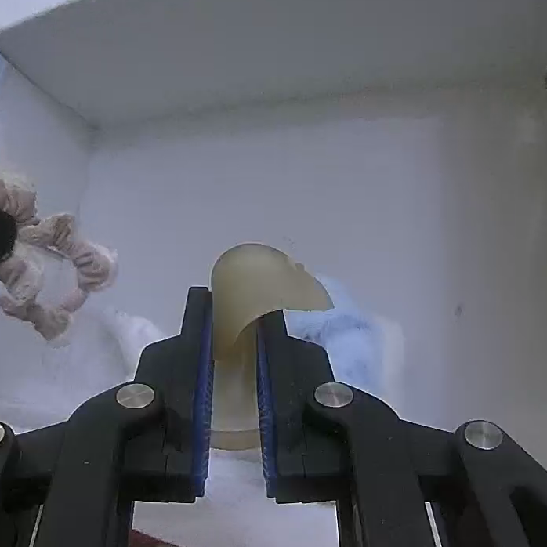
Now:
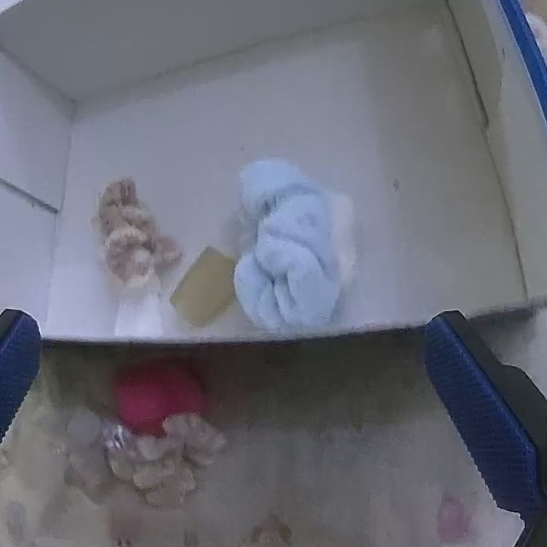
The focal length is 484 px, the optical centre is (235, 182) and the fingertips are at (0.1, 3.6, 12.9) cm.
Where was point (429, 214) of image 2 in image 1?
[489, 352]
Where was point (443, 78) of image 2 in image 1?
[532, 182]
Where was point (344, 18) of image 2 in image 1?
[421, 78]
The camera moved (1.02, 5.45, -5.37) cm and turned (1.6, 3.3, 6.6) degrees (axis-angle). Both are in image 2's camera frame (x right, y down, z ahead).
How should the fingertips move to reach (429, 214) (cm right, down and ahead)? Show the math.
Same point in image 1: (489, 352)
Lens distortion: too large to triangulate
Depth ≈ 25.6 cm
Right of the camera ≈ 10.9 cm
Down from the camera ≈ 1.8 cm
From the fingertips = (right, down, depth) - fingertips = (10.9, 1.8, 25.6) - (0.1, 3.6, 12.9) = (10.8, -1.8, 12.7) cm
Would the fingertips close on that exact spot? no
